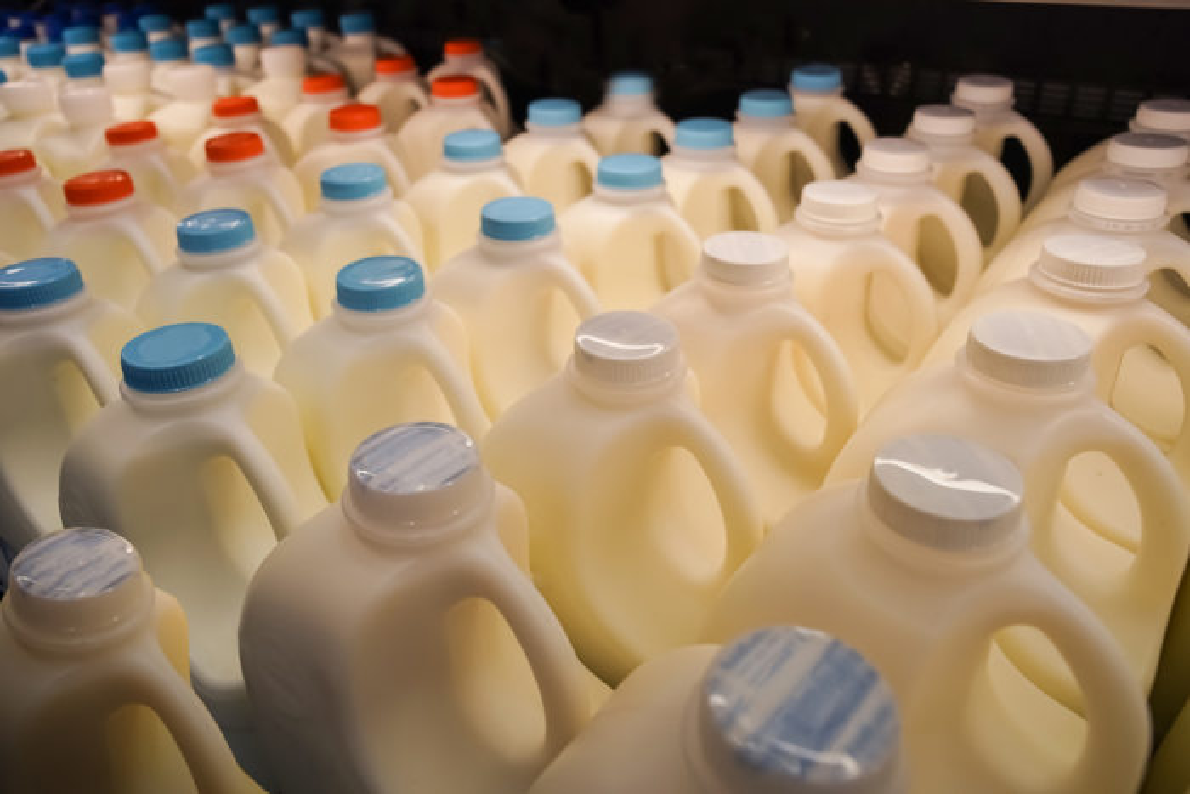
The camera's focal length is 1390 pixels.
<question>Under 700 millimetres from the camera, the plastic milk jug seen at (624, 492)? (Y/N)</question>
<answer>Y.</answer>
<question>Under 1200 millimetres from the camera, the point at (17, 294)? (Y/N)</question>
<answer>Y.</answer>
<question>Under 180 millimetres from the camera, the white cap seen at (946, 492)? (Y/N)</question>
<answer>N.</answer>
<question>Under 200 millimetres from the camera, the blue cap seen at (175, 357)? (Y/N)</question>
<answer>N.</answer>
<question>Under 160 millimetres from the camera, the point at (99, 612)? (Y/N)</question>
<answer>N.</answer>
